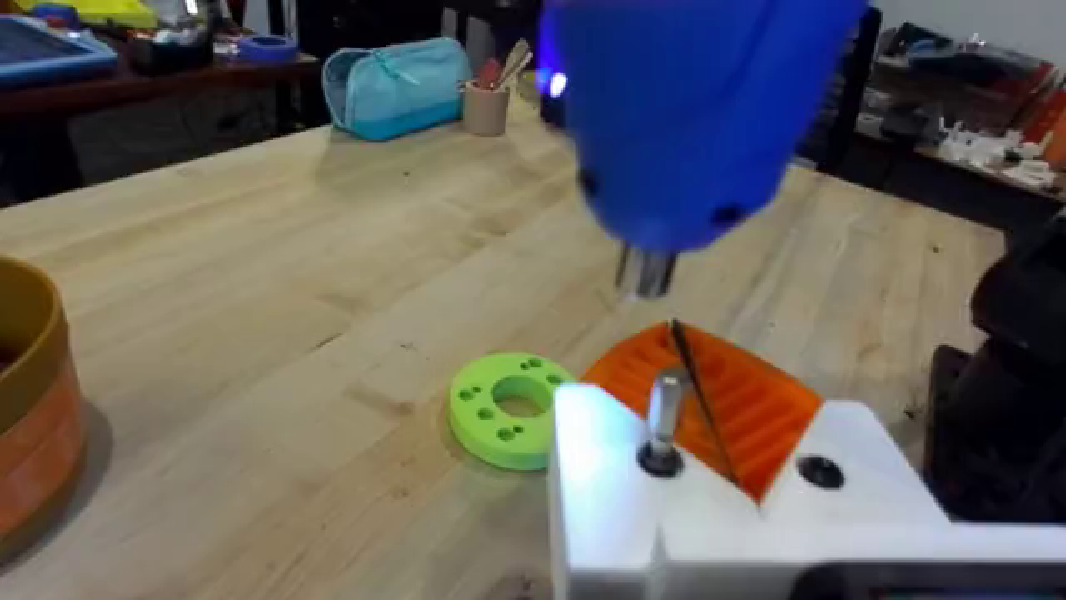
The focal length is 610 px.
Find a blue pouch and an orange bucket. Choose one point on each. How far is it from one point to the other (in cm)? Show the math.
Blue pouch: at (400, 84), depth ≈ 72.8 cm
Orange bucket: at (25, 415), depth ≈ 26.2 cm
Gap across the image ≈ 32.0 cm
Depth gap = 72.8 - 26.2 = 46.6 cm
Straight-line distance = √(gap across the image² + depth gap²) = √(32.0² + 46.6²) = 56.5 cm
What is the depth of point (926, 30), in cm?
163.7
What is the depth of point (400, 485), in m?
0.338
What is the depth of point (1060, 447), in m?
0.371
